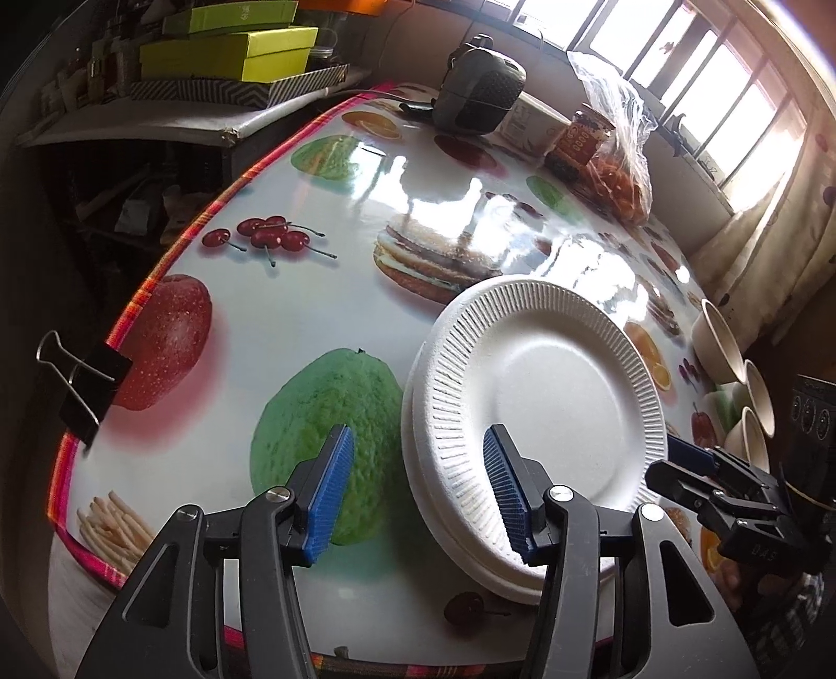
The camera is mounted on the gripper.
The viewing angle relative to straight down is 37 deg.
